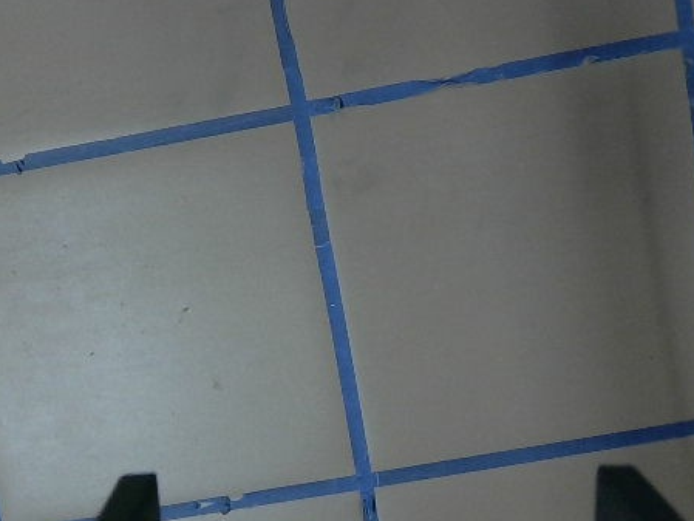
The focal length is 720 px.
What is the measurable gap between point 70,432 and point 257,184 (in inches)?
7.98

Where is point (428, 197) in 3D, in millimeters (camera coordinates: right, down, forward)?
(51, -39, 448)

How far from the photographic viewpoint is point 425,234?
45.1cm

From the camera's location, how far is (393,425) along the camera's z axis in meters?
0.467

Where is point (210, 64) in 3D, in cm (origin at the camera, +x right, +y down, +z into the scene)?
(-8.4, -12.1, 43.6)

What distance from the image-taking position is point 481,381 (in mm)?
464

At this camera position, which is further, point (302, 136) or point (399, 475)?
point (399, 475)

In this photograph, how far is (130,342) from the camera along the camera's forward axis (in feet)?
1.507

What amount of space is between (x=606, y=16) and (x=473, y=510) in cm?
32.1

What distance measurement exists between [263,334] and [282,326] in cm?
1.3

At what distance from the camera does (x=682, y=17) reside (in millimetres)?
434

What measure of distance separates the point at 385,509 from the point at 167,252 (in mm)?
217

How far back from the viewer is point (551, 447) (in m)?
0.469

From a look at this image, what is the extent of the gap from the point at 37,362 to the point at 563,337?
336 millimetres

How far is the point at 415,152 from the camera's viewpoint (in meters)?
0.444

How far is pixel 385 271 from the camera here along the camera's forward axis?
45.4 centimetres

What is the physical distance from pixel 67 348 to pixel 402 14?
298mm

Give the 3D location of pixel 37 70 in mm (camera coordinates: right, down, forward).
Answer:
(-192, -118, 436)

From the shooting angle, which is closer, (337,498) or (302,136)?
(302,136)

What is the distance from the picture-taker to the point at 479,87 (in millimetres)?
439
